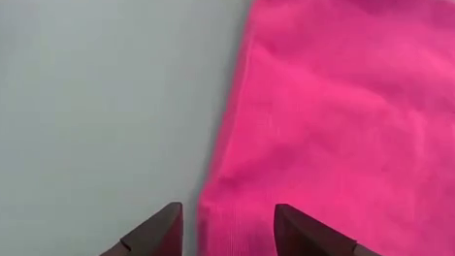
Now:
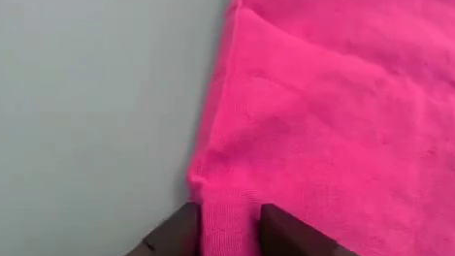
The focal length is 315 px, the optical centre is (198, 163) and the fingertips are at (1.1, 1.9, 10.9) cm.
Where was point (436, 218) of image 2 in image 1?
[431, 242]
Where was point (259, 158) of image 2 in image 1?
[267, 185]
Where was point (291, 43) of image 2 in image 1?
[299, 78]
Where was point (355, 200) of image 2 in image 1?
[355, 224]
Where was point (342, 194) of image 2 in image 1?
[344, 218]
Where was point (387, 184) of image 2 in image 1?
[386, 209]
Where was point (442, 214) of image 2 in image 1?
[438, 238]
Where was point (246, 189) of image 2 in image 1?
[254, 213]
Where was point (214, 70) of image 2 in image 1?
[226, 106]
